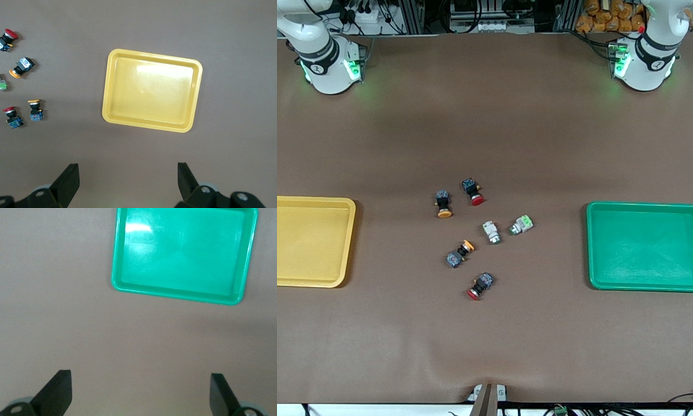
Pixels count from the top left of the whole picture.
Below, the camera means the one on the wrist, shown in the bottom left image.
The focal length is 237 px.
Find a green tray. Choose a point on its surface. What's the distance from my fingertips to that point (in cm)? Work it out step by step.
Where the fingertips would meet: at (141, 386), depth ~ 16.4 cm
Green tray: at (184, 246), depth ~ 60.3 cm
Forward = object depth - fingertip depth = 60.3 - 16.4 = 43.9 cm
Right of the fingertips ~ 8.4 cm
Down from the fingertips ~ -19.2 cm
Distance = sqrt(forward**2 + right**2 + down**2) = sqrt(43.9**2 + 8.4**2 + (-19.2)**2) = 48.6 cm
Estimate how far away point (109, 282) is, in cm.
63.4
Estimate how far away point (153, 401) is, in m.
0.69
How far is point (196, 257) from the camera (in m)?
0.61
